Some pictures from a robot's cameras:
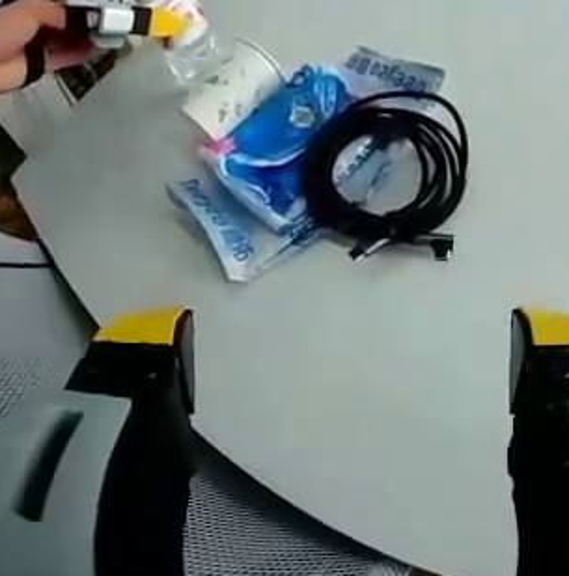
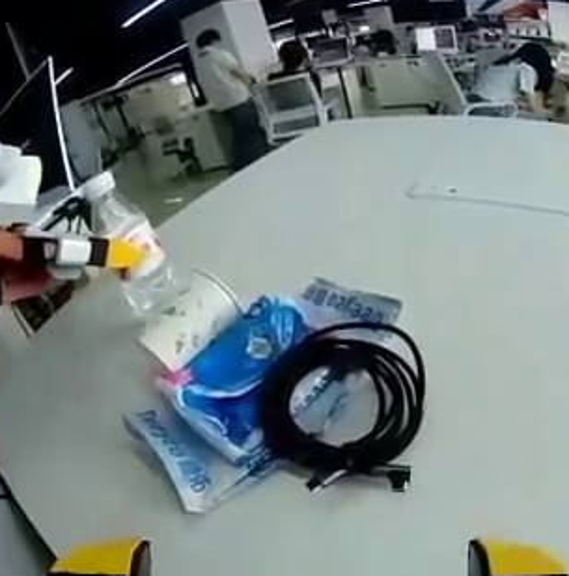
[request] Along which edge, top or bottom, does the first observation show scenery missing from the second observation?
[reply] Bottom.
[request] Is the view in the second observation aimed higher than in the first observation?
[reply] Yes.
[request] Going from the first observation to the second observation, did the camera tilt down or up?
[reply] Up.
